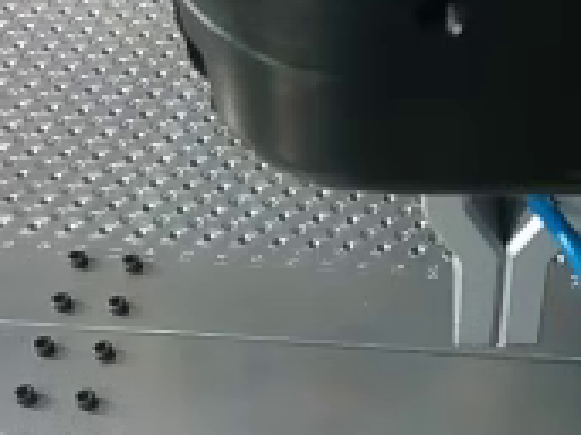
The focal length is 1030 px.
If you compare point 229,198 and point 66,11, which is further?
point 66,11

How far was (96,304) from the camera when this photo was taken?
1.881 ft

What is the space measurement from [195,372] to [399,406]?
107mm

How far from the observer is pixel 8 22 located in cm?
75.4

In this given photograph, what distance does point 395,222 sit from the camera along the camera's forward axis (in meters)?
0.599

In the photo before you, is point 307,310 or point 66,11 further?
point 66,11

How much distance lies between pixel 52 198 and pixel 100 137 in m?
0.057

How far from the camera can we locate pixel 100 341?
552mm

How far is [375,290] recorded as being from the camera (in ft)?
1.854

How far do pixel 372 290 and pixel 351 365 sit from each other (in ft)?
0.166

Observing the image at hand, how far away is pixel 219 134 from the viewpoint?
66.2 cm

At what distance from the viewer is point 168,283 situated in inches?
22.83

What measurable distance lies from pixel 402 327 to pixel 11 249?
8.89 inches

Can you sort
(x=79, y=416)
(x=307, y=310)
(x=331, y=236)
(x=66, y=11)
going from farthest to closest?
(x=66, y=11)
(x=331, y=236)
(x=307, y=310)
(x=79, y=416)

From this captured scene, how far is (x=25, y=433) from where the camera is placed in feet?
1.709

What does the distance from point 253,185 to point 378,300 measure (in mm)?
118

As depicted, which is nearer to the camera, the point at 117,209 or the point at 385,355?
the point at 385,355

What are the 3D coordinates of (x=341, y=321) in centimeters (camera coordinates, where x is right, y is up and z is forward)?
(2.7, -5.6, 55.3)

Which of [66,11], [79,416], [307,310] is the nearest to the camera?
[79,416]

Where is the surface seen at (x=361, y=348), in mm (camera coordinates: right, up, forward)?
(37, -69, 539)

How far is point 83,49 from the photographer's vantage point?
72.9cm

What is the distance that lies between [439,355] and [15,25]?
399mm

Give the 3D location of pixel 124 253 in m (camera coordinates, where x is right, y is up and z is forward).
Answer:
(-0.093, -0.020, 0.598)
